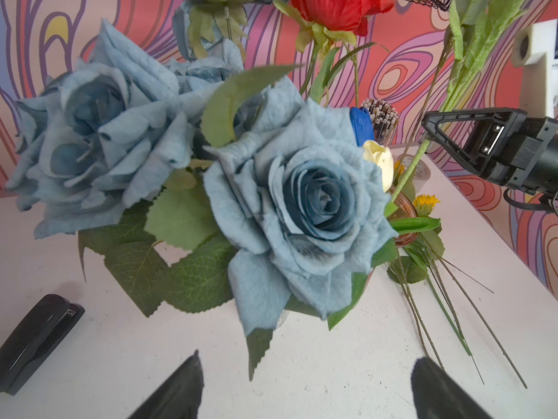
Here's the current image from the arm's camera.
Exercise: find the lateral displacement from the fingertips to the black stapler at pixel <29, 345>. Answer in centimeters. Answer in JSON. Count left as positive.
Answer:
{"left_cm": 32.3}
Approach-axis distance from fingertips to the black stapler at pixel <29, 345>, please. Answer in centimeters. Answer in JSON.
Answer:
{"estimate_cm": 14.7}
